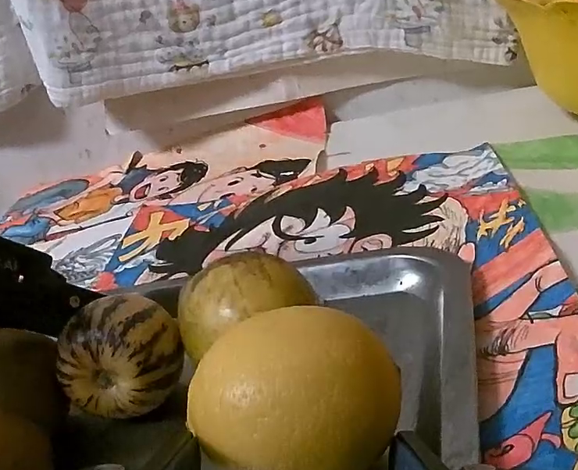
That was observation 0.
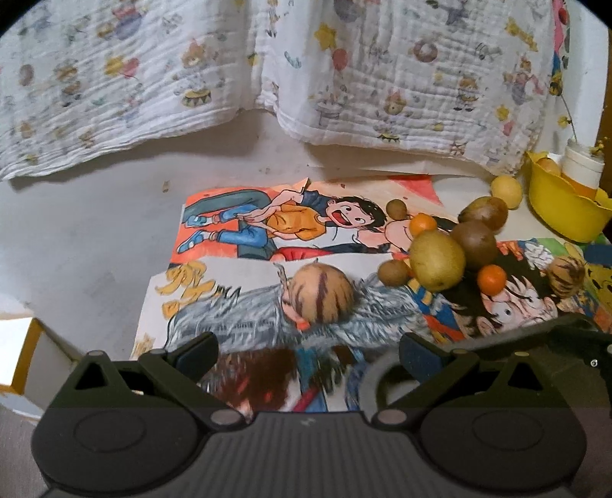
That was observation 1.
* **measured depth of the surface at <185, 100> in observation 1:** 26.1 centimeters
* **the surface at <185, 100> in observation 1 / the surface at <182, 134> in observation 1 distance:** 4.4 centimeters
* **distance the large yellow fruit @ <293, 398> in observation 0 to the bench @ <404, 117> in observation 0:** 40.6 centimeters
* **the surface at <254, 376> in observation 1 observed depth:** 18.6 centimeters
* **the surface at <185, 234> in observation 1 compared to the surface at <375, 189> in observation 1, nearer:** the surface at <185, 234> in observation 1
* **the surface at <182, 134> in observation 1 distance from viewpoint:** 29.0 centimeters
